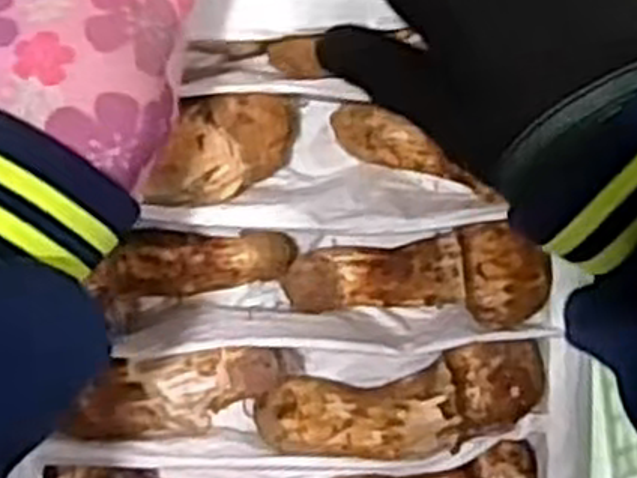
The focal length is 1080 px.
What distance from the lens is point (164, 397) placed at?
0.40 meters

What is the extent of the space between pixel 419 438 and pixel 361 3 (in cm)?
16.6

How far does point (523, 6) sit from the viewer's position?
0.35 meters

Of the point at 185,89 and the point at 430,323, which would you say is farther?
the point at 430,323

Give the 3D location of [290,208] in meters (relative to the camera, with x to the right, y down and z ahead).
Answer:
(-0.010, -0.012, 0.395)

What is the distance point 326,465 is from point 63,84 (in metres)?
0.18

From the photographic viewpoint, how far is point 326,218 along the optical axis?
39.7 cm

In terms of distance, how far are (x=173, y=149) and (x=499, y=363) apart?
148 mm

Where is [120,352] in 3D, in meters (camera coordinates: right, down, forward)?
(-0.074, 0.042, 0.406)

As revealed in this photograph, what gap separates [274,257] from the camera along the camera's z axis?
409 millimetres

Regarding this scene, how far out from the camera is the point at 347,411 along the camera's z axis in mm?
413

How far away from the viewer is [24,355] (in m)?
0.31

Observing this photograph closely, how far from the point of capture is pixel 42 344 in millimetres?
313

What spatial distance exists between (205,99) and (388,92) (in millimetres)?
66

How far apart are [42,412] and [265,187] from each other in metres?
0.13

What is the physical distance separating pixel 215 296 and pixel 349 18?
121 mm

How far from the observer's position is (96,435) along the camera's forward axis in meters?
0.41

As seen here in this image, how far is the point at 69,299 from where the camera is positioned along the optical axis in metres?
0.32

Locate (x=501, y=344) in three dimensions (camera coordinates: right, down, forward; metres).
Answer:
(0.069, 0.039, 0.417)
